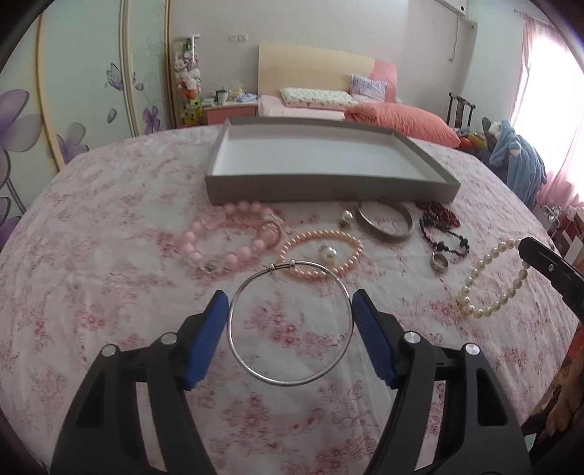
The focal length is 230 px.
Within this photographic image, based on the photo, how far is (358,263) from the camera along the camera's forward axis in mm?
181

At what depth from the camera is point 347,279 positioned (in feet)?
0.55

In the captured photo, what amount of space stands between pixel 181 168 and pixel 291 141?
178mm

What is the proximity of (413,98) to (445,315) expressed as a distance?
2955mm

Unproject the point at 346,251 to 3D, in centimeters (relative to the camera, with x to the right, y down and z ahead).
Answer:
(4.8, 1.1, 19.0)

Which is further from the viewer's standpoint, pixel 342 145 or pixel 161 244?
pixel 342 145

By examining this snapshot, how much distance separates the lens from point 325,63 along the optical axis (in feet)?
5.51

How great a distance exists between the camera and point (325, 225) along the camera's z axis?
0.21 m

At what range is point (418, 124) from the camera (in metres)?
1.07

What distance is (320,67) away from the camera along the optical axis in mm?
1712

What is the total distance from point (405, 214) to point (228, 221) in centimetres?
19.0

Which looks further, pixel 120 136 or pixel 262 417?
pixel 120 136

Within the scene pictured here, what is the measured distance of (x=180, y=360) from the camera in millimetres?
61

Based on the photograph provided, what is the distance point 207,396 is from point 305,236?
147 millimetres

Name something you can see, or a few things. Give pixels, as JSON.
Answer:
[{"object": "silver bangle", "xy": [290, 323]}, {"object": "white pearl bracelet", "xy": [491, 281]}]

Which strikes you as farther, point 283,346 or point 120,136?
point 120,136

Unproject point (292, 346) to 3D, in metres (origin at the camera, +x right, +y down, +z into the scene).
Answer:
(0.001, 0.068, 0.130)

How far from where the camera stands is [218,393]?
0.10 meters
